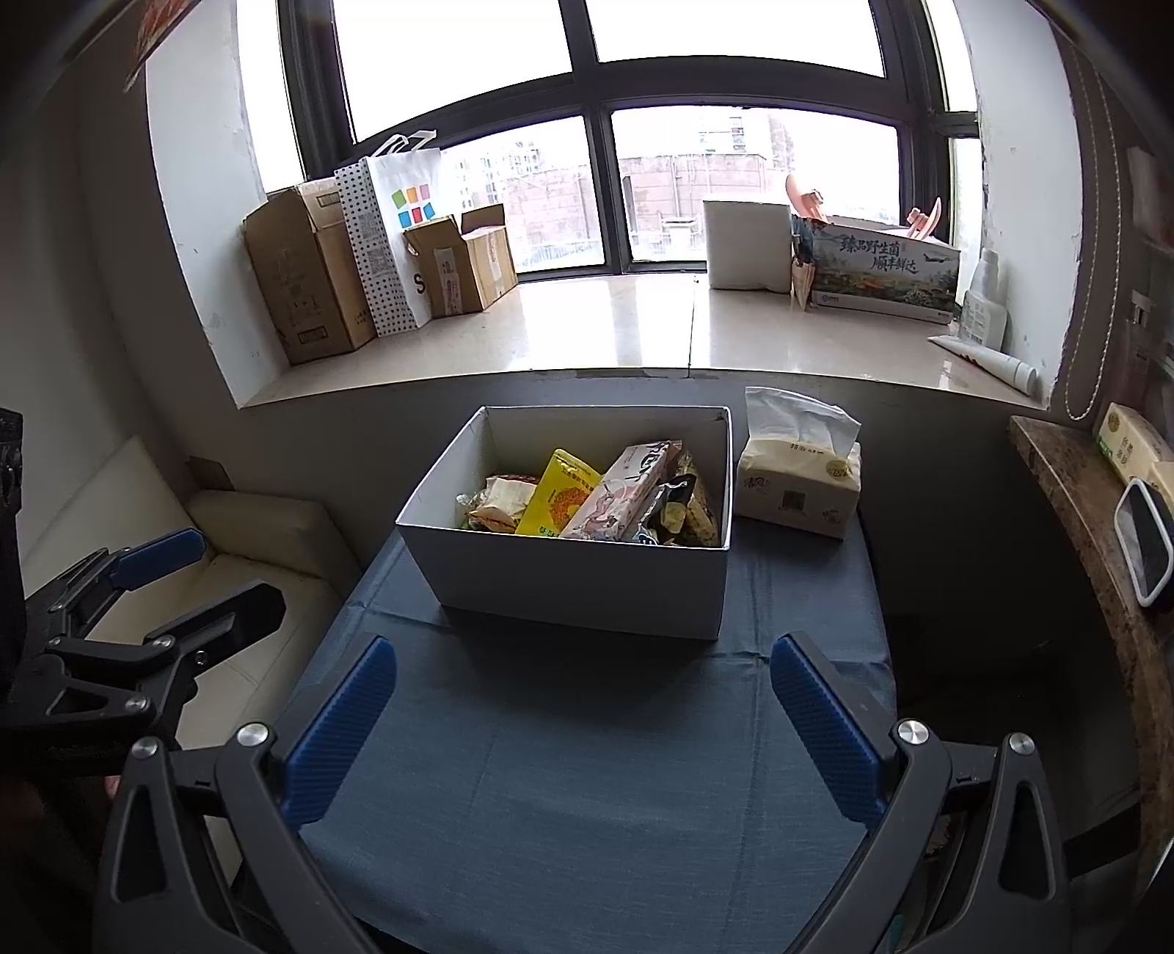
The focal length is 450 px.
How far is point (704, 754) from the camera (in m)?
0.31
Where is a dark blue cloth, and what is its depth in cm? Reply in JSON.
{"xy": [587, 793], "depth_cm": 29.7}
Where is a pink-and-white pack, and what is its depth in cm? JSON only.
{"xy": [619, 494], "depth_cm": 42.2}
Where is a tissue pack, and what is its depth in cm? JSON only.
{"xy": [799, 478], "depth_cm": 42.0}
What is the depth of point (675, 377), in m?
0.53
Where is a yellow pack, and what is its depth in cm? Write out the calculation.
Pixel: (561, 494)
Edges: (535, 490), (576, 510)
Size in the image = √((576 - 535)² + (510 - 490)²) = 46 px
Actual size ≈ 4.4 cm
Depth = focal length · actual size / size in the image = 450 · 4.4 / 46 = 43.0 cm
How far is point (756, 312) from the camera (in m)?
0.65
